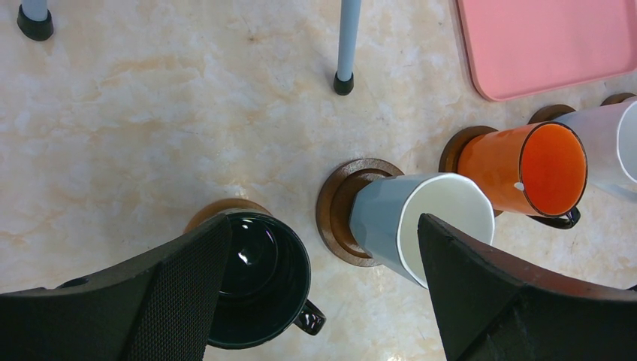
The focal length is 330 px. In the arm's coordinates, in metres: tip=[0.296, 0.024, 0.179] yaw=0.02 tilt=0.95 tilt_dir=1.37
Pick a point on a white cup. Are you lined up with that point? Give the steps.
White cup: pixel (443, 195)
Going straight down, the gripper lands at: (272, 208)
Error right in the image ≈ 0.112 m
Error up in the image ≈ 0.013 m
Image right, in the arm's axes = (cos(yaw), sin(yaw)) = (cos(0.02), sin(0.02)) = (1.000, 0.020)
Image up, in the arm's axes = (-sin(yaw), cos(yaw)) = (-0.020, 1.000)
Move = error right × image right + error up × image up = 0.112 × (1.000, 0.020) + 0.013 × (-0.020, 1.000) = (0.112, 0.015) m
New position = tip + move = (0.296, 0.024) + (0.112, 0.015) = (0.408, 0.039) m
Distance to move = √(0.112² + 0.015²) = 0.113 m
Lined up (within 0.02 m)? 0.113 ≥ 0.02, so no
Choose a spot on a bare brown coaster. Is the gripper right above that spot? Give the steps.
Bare brown coaster: pixel (359, 172)
Going straight down, the gripper lands at: (272, 208)
Error right in the image ≈ 0.084 m
Error up in the image ≈ 0.035 m
Image right, in the arm's axes = (cos(yaw), sin(yaw)) = (cos(0.02), sin(0.02)) = (1.000, 0.020)
Image up, in the arm's axes = (-sin(yaw), cos(yaw)) = (-0.020, 1.000)
Move = error right × image right + error up × image up = 0.084 × (1.000, 0.020) + 0.035 × (-0.020, 1.000) = (0.083, 0.037) m
New position = tip + move = (0.296, 0.024) + (0.083, 0.037) = (0.379, 0.061) m
Distance to move = √(0.083² + 0.037²) = 0.091 m
Lined up (within 0.02 m)? 0.091 ≥ 0.02, so no
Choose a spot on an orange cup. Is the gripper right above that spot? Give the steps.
Orange cup: pixel (538, 171)
Going straight down, the gripper lands at: (272, 208)
Error right in the image ≈ 0.266 m
Error up in the image ≈ 0.038 m
Image right, in the arm's axes = (cos(yaw), sin(yaw)) = (cos(0.02), sin(0.02)) = (1.000, 0.020)
Image up, in the arm's axes = (-sin(yaw), cos(yaw)) = (-0.020, 1.000)
Move = error right × image right + error up × image up = 0.266 × (1.000, 0.020) + 0.038 × (-0.020, 1.000) = (0.265, 0.043) m
New position = tip + move = (0.296, 0.024) + (0.265, 0.043) = (0.561, 0.067) m
Distance to move = √(0.265² + 0.043²) = 0.268 m
Lined up (within 0.02 m)? 0.268 ≥ 0.02, so no
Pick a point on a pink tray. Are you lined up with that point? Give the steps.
Pink tray: pixel (547, 44)
Going straight down, the gripper lands at: (272, 208)
Error right in the image ≈ 0.351 m
Error up in the image ≈ 0.208 m
Image right, in the arm's axes = (cos(yaw), sin(yaw)) = (cos(0.02), sin(0.02)) = (1.000, 0.020)
Image up, in the arm's axes = (-sin(yaw), cos(yaw)) = (-0.020, 1.000)
Move = error right × image right + error up × image up = 0.351 × (1.000, 0.020) + 0.208 × (-0.020, 1.000) = (0.347, 0.215) m
New position = tip + move = (0.296, 0.024) + (0.347, 0.215) = (0.643, 0.239) m
Distance to move = √(0.347² + 0.215²) = 0.408 m
Lined up (within 0.02 m)? 0.408 ≥ 0.02, so no
